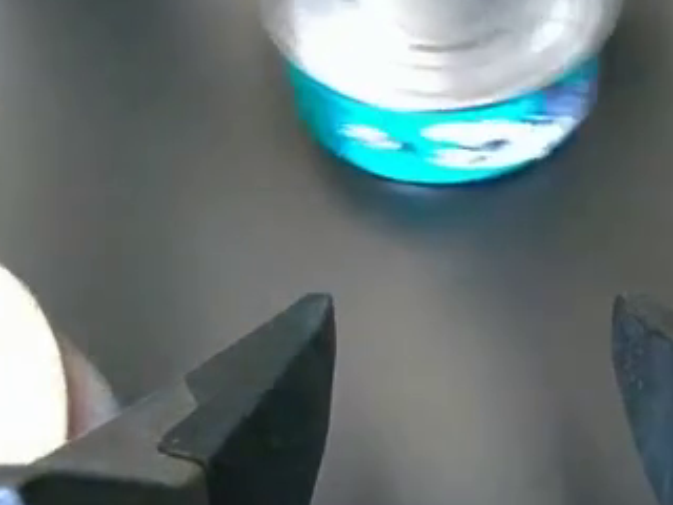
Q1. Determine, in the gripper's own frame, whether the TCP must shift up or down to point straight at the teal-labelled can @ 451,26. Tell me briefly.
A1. Shift up.

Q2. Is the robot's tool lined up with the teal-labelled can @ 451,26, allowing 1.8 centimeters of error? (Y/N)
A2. N.

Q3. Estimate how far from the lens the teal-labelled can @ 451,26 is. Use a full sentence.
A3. By my estimate, the teal-labelled can @ 451,26 is 15.4 centimeters from the camera.

